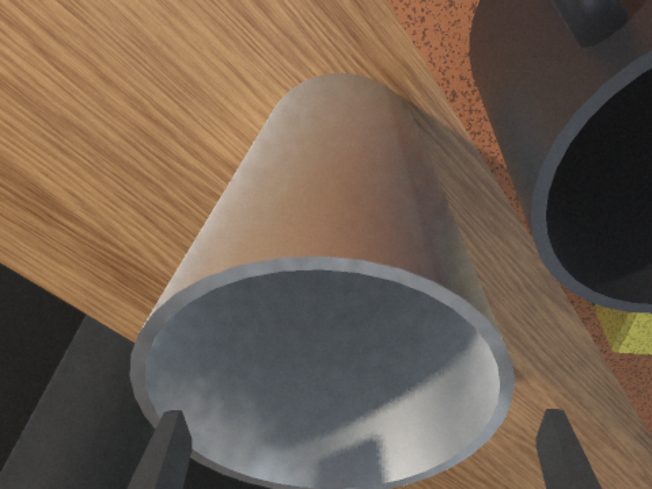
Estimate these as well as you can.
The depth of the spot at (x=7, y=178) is 222 mm.
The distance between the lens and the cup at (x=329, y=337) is 174 mm.
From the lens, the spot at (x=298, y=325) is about 175 mm away.
